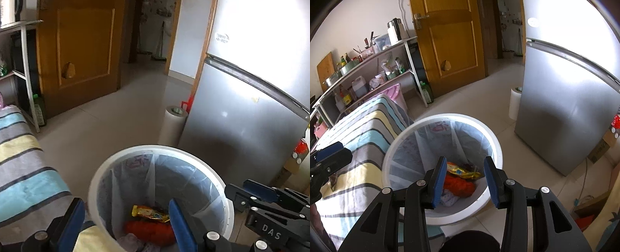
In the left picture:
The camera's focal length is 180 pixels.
Prompt: What depth would a depth sensor at the camera report for the spot at pixel (x=130, y=5)?
Response: Approximately 225.3cm

Prompt: What depth would a depth sensor at the camera report for the spot at pixel (x=244, y=153)?
Response: Approximately 65.7cm

Prompt: What depth would a depth sensor at the camera report for the spot at pixel (x=160, y=68)?
Response: Approximately 283.4cm

Prompt: What depth would a depth sensor at the camera report for the spot at pixel (x=168, y=186)?
Response: Approximately 38.5cm

